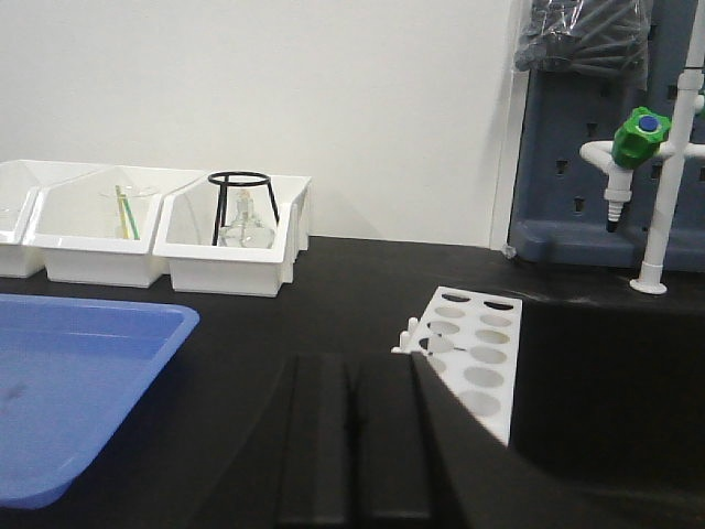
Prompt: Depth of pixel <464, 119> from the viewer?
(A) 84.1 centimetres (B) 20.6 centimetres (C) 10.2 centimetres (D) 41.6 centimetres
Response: A

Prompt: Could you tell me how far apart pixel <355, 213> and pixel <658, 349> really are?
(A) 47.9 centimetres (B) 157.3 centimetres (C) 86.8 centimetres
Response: A

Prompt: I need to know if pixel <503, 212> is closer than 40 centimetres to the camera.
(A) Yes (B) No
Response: B

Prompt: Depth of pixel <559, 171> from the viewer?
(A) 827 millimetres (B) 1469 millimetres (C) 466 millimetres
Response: A

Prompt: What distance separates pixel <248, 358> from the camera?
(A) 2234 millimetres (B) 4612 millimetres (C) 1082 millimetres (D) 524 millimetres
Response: D

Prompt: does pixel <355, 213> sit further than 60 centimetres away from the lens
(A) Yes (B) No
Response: A

